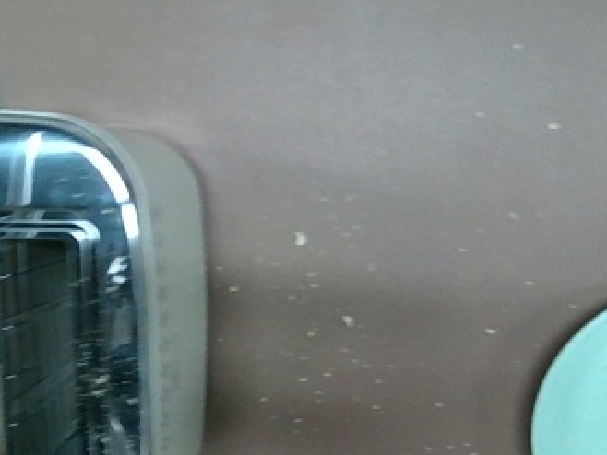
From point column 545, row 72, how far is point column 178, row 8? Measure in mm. 244 millimeters
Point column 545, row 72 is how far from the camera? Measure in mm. 485 millimeters
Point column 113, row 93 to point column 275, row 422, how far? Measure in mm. 258 millimeters
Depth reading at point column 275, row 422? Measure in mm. 506 millimeters
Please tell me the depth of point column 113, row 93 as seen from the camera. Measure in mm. 493 millimeters
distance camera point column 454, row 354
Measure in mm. 499 millimeters
